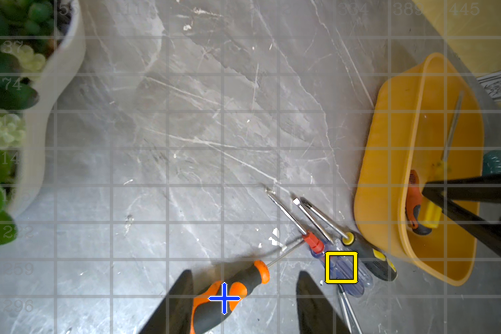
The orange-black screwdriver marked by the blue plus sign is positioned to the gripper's left.
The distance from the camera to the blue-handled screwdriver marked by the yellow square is 243 millimetres.
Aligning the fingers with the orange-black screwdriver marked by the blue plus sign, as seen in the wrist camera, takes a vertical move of 82 millimetres down.
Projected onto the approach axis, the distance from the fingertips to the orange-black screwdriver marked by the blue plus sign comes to 46 millimetres.
